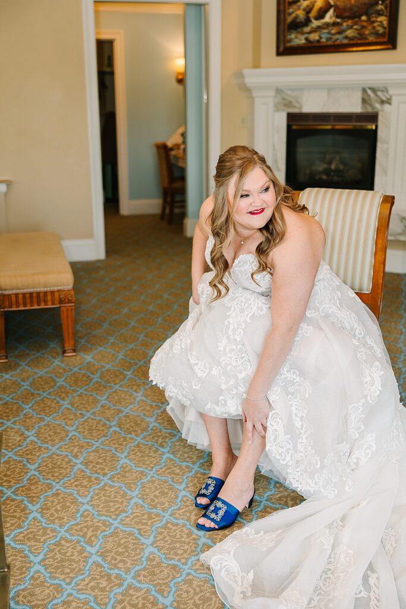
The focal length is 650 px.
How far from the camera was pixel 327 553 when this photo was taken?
189cm

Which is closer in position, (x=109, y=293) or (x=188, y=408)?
(x=188, y=408)

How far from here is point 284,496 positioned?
2416 mm

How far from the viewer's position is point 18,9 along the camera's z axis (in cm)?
530

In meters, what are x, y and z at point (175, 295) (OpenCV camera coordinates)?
(-0.21, -0.07, 4.97)

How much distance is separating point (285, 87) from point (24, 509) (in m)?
4.28

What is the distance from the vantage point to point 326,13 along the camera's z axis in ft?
17.4

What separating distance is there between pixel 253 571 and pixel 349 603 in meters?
0.30

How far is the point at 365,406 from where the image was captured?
211 centimetres

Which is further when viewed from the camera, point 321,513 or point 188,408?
point 188,408

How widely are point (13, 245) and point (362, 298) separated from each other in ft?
7.78

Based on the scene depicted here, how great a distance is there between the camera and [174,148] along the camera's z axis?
7820 millimetres

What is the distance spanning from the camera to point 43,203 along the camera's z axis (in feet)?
19.0

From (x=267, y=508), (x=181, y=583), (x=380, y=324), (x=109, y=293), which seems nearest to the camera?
(x=181, y=583)

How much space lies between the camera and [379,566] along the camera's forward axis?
72.9 inches

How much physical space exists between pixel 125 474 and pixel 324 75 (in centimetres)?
392

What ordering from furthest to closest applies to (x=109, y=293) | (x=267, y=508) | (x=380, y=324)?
1. (x=109, y=293)
2. (x=380, y=324)
3. (x=267, y=508)

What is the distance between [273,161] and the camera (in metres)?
5.78

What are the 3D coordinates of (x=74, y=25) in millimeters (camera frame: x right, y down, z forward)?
(-1071, -2316, 5430)

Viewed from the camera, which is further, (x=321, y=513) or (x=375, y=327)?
(x=375, y=327)

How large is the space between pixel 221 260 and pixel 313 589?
1.10m

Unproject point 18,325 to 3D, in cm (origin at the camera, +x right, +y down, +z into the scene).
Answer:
(-123, 14, 436)

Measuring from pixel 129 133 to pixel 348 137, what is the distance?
11.3 ft
